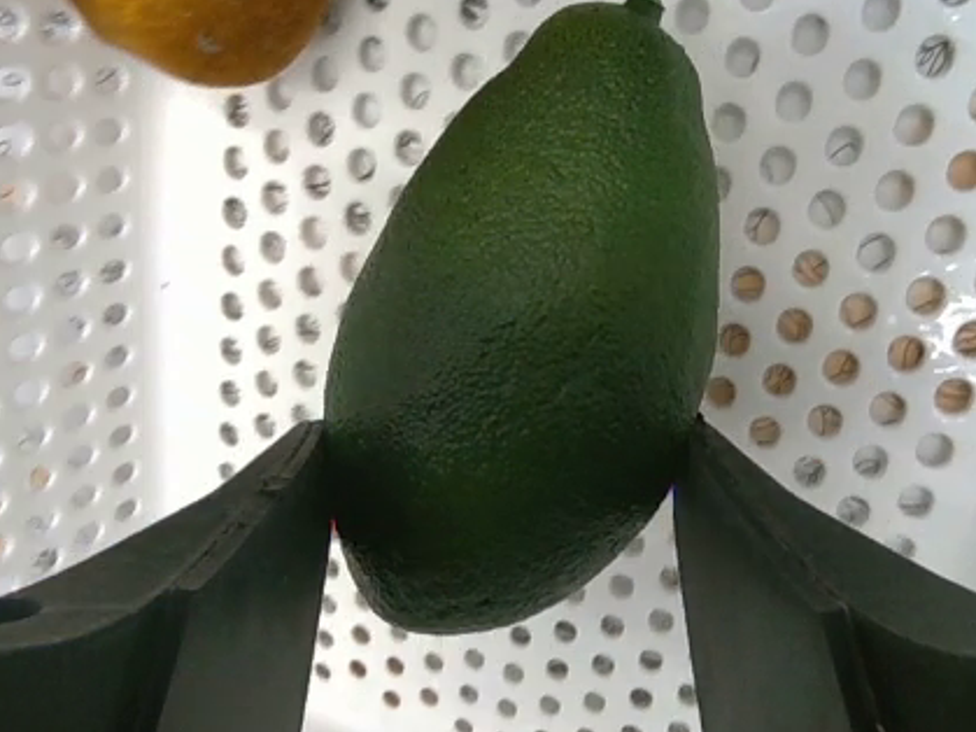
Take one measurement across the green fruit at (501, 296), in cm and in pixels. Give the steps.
Actual span ~ 5.0 cm
Endpoints: (372, 255), (709, 364)
Apparent span = sqrt((709 - 372)**2 + (364 - 255)**2) = 354 px
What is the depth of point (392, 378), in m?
0.12
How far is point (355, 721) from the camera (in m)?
0.25
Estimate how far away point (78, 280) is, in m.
0.20
